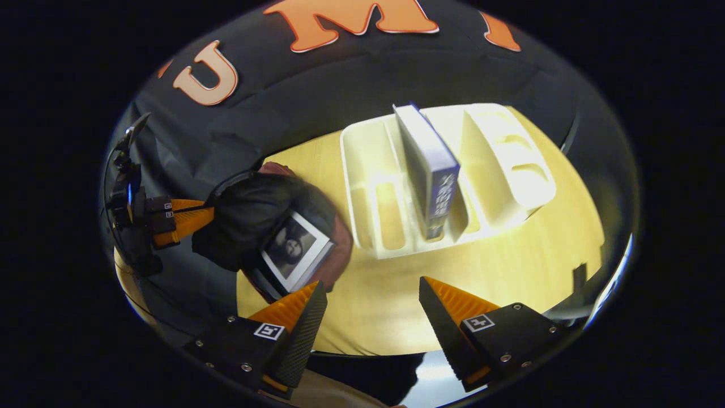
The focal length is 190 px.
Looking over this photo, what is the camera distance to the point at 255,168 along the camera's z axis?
669 mm

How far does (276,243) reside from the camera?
36.2 cm

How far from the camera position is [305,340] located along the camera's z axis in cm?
7.5

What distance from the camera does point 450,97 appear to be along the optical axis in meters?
0.433

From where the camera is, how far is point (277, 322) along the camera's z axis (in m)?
0.076

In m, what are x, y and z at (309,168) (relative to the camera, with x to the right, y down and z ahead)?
(-0.172, -0.143, 0.544)

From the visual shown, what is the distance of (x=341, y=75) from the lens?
34.0 cm

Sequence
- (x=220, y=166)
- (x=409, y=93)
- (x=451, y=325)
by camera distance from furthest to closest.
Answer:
(x=220, y=166)
(x=409, y=93)
(x=451, y=325)

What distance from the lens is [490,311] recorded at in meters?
0.066

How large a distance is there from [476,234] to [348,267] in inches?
11.43

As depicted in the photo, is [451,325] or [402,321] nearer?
[451,325]

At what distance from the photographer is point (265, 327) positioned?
6.2 centimetres

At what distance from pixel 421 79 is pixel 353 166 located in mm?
364

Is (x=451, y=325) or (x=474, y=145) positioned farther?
(x=474, y=145)

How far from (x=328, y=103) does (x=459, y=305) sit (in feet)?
1.876

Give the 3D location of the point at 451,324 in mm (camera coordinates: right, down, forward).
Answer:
(47, 71, 69)

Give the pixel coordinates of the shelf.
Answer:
[510, 165]

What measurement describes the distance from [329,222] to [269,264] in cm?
17.7
